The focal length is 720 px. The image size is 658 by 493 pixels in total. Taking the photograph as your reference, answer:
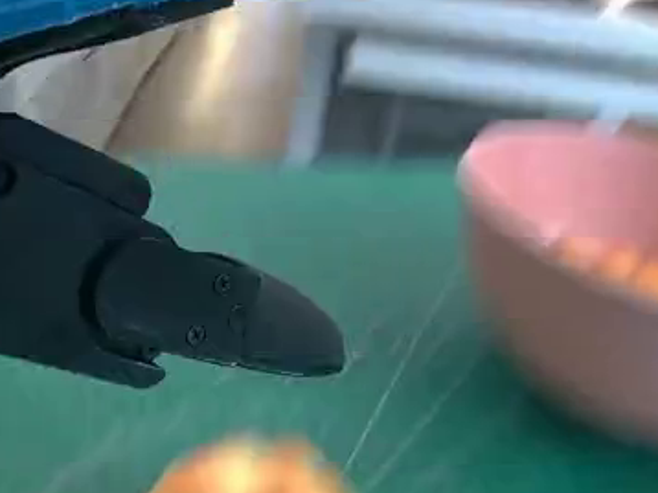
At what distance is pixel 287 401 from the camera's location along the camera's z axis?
313mm

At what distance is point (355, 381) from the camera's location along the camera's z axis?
1.089ft

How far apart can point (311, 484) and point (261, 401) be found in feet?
0.307

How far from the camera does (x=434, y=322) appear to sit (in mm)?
386

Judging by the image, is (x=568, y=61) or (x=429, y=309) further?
(x=568, y=61)

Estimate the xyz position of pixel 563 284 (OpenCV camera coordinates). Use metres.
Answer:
(0.086, 0.013, 0.273)

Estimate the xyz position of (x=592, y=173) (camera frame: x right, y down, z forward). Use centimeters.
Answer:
(14.5, -4.1, 40.5)

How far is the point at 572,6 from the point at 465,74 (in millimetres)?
179

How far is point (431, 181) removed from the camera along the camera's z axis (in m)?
0.550

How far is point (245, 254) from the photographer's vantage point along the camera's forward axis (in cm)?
41.0

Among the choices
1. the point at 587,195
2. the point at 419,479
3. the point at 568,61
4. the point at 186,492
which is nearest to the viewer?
the point at 186,492

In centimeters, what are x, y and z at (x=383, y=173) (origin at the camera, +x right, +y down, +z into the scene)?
(4.1, -5.6, 54.9)

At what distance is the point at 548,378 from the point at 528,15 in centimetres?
78.5

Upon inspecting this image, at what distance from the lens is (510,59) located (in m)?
1.039

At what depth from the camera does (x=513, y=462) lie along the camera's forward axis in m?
0.306

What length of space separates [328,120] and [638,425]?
0.850 meters

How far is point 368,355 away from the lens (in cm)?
35.0

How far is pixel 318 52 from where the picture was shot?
3.358 feet

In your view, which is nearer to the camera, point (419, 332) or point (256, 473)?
point (256, 473)

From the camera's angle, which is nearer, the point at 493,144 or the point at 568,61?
the point at 493,144

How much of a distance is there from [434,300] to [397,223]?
0.293 feet

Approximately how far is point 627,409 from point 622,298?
55 millimetres

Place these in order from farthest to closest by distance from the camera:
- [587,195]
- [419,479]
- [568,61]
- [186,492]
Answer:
[568,61]
[587,195]
[419,479]
[186,492]
